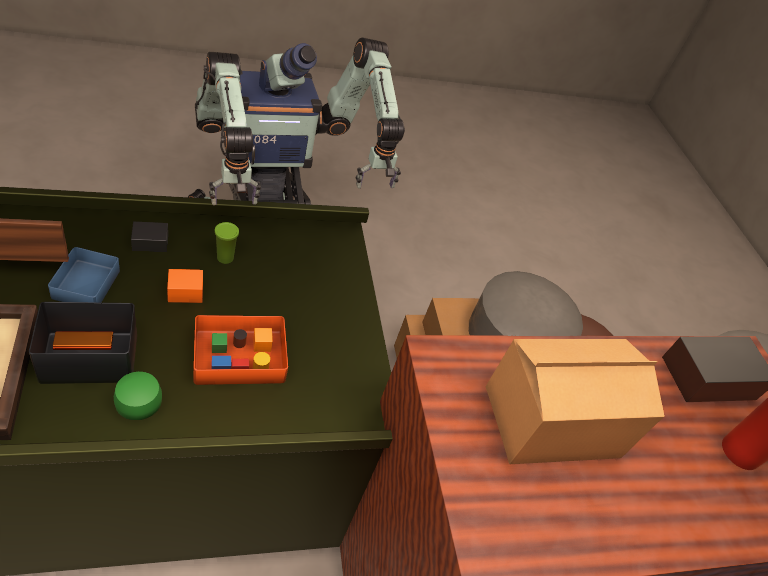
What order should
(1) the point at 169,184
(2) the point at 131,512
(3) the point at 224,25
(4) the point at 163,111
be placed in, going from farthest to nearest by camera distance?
(3) the point at 224,25, (4) the point at 163,111, (1) the point at 169,184, (2) the point at 131,512

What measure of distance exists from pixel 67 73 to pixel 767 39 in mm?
4180

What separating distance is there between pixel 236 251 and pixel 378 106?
0.64m

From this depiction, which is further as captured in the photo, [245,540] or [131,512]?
[245,540]

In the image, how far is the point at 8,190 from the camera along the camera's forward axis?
6.338 ft

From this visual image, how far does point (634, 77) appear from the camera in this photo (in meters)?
4.82

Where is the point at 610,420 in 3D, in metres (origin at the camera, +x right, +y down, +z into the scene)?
(0.456, 0.267, 1.302)

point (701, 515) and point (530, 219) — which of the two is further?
point (530, 219)

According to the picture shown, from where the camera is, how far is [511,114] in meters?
4.47

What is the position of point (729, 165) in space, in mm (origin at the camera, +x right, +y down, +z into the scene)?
(2263, -802, 4236)

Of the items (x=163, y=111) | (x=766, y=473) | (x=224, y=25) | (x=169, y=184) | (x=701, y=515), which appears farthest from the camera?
(x=224, y=25)

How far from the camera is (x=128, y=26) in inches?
154.78

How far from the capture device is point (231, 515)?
74.76 inches

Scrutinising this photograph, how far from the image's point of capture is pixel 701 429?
1.57 meters

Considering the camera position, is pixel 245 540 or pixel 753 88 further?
pixel 753 88

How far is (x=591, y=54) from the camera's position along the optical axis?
181.43 inches

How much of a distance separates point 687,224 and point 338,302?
2931 mm

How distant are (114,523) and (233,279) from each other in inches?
30.01

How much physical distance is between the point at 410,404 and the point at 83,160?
98.53 inches

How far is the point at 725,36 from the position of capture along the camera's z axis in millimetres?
4293

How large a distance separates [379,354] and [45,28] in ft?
10.86

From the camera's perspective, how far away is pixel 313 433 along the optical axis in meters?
1.62

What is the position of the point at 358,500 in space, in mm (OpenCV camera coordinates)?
(-78, 646, 1967)
